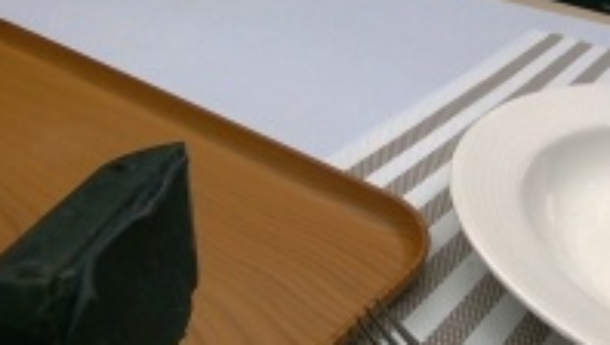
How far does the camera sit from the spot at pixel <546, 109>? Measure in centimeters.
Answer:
about 30.7 centimeters
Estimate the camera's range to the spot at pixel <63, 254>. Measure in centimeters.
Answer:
about 6.9 centimeters
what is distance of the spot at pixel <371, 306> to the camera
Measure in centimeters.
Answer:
about 22.7 centimeters
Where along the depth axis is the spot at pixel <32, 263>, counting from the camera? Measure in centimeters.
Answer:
about 6.7 centimeters
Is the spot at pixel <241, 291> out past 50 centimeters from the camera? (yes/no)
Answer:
no
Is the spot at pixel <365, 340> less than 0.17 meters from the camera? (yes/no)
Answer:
no
